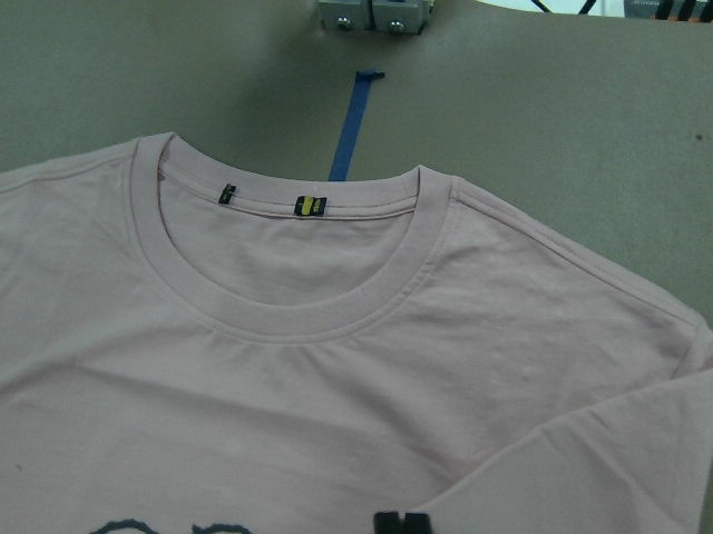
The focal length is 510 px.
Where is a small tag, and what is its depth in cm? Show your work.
Position in the image: (308, 206)
Opposite edges: (295, 205), (324, 205)
Size in pixels = 324 − 295 = 29 px
Real size ≈ 1.6 cm
Depth = focal length × real size ÷ size in pixels = 510 × 1.6 ÷ 29 = 28.1 cm
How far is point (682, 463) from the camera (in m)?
0.220
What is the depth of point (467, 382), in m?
0.243
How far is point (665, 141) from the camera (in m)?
0.274
